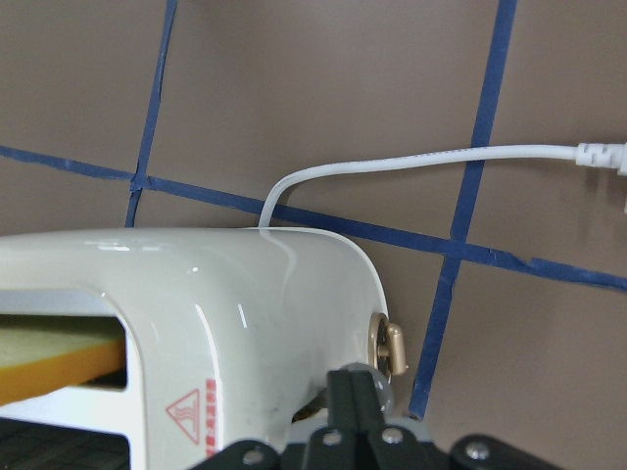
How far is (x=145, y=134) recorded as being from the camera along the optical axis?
348mm

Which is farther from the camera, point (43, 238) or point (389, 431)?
point (43, 238)

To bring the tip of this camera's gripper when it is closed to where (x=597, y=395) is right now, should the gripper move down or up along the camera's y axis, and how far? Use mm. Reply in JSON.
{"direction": "down", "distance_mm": 27}

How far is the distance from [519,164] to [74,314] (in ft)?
0.757

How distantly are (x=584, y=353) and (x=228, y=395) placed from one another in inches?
7.88

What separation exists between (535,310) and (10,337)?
250 mm

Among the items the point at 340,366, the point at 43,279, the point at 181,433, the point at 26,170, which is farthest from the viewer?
the point at 26,170

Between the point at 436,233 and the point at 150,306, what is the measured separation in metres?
0.177

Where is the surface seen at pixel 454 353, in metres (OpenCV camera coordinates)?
(0.079, 0.072, 0.266)

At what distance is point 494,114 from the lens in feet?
0.853

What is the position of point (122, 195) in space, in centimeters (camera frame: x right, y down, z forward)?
(-15.4, -2.9, 35.5)

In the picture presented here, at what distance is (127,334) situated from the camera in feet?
0.492

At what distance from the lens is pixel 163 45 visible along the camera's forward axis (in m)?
0.344

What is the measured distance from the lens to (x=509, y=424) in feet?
0.834

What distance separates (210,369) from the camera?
0.450 ft

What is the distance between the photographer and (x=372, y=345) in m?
0.224

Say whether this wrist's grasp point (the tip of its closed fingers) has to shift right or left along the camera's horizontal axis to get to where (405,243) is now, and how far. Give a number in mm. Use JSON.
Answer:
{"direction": "right", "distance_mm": 41}

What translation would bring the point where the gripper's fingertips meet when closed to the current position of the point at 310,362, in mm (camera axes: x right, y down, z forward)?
(-14, -12, 6)

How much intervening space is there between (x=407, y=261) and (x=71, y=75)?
12.49 inches

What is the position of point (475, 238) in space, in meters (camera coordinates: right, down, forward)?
(0.090, 0.004, 0.262)

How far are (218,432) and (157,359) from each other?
0.099ft

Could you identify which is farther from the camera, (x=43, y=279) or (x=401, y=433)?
(x=43, y=279)

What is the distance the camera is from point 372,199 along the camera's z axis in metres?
0.284

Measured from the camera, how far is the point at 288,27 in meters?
0.307

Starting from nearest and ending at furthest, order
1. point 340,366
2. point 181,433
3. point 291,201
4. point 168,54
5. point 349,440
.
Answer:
point 349,440 < point 181,433 < point 340,366 < point 291,201 < point 168,54

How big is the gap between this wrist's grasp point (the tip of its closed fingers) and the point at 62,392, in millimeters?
105
